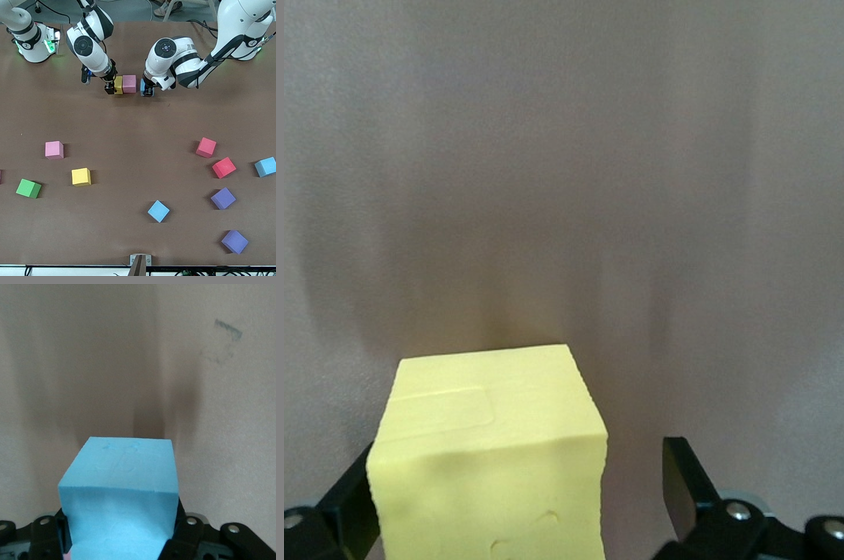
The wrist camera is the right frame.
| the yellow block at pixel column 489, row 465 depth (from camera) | 4.3 inches |
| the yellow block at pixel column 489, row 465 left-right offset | Left: 0.3 inches |
